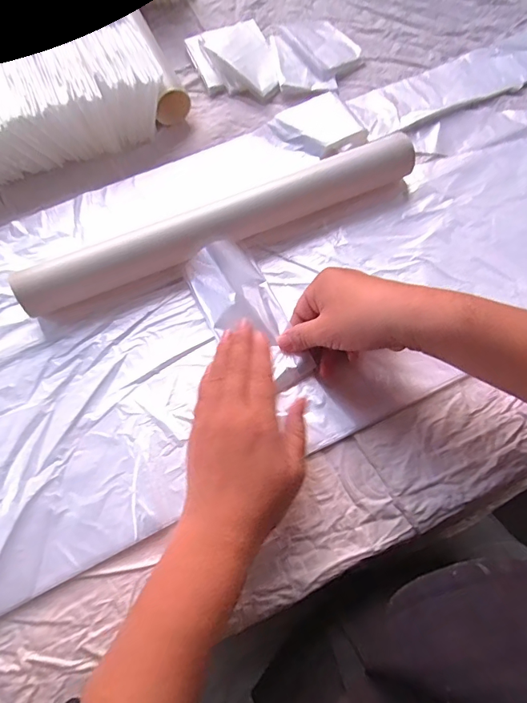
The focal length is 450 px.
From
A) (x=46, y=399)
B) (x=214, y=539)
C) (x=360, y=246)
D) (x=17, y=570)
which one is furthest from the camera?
(x=360, y=246)

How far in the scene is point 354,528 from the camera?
323mm

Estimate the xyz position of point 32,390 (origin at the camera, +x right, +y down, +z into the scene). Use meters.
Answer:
(-0.183, 0.031, 0.353)

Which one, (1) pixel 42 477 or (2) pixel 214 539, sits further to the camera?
(1) pixel 42 477

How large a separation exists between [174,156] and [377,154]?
0.198 meters

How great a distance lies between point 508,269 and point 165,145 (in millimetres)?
350

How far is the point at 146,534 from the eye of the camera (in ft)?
1.031

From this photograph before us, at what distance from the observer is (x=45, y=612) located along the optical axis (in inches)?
11.81

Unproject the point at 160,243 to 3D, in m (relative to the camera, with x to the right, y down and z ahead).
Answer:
(-0.094, -0.099, 0.406)

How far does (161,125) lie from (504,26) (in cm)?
40.9

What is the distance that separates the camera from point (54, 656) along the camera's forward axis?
293 mm

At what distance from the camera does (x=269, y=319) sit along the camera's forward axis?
1.198 ft

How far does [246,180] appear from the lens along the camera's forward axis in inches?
16.90

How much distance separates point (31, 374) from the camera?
1.170 feet

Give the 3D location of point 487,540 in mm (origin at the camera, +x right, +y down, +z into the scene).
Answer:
(231, 195, 460)

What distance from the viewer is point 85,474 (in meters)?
0.329

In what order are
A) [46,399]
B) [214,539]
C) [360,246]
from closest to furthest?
[214,539], [46,399], [360,246]

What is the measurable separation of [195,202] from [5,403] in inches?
9.39

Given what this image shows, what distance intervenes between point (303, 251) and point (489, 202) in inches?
7.32

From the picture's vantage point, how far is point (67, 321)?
37.4cm

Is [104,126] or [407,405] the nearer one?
[407,405]

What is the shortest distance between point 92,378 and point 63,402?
28 mm

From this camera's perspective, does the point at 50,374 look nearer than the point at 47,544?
No
